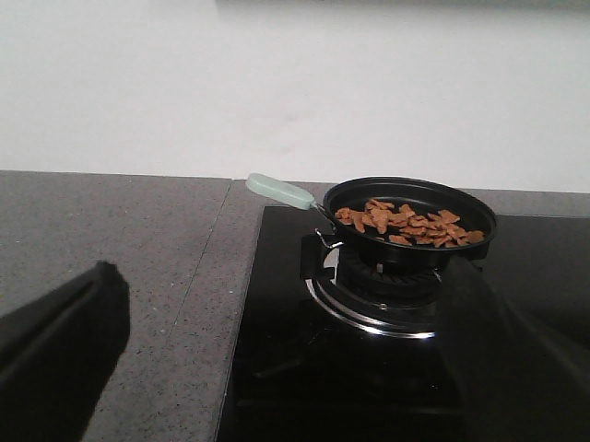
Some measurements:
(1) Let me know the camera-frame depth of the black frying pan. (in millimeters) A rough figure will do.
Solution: That's 510 millimetres.
